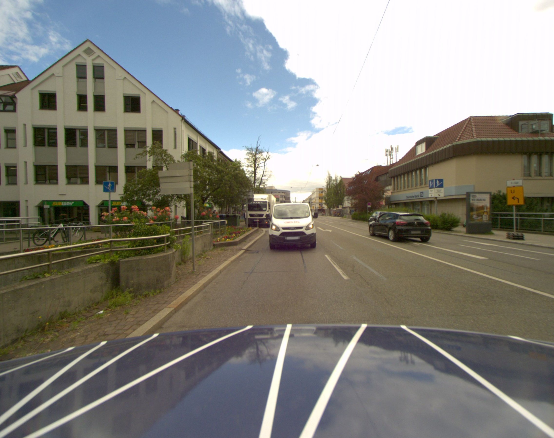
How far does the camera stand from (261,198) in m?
22.7

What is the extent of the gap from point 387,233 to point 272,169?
33997 mm

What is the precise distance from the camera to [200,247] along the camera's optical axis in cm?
793

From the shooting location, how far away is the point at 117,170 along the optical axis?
2292 cm

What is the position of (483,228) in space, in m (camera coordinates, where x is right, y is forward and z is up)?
(12.47, 12.65, -0.60)

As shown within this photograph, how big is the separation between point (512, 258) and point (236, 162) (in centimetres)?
2226

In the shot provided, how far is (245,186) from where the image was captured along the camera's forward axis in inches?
644

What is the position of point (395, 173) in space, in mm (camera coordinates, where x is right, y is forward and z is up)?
(18203, 32684, 6986)

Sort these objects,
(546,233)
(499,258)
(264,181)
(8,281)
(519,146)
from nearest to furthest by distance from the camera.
(499,258) → (8,281) → (546,233) → (519,146) → (264,181)

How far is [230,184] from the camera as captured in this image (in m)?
14.4

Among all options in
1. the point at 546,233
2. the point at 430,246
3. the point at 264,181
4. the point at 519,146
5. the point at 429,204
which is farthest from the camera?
the point at 264,181

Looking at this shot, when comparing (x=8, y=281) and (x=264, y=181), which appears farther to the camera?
(x=264, y=181)

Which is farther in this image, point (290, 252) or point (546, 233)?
point (546, 233)

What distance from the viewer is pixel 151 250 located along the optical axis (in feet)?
16.1

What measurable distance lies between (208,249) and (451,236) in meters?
14.5

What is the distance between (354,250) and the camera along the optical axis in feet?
29.6

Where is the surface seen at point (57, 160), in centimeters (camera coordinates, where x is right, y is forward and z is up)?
(-1966, 2108, 527)

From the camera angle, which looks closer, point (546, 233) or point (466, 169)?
point (546, 233)

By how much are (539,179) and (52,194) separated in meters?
44.9

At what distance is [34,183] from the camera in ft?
68.9

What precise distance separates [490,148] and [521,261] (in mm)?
19070

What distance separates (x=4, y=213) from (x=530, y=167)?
5055 cm

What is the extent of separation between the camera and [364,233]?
15.8m
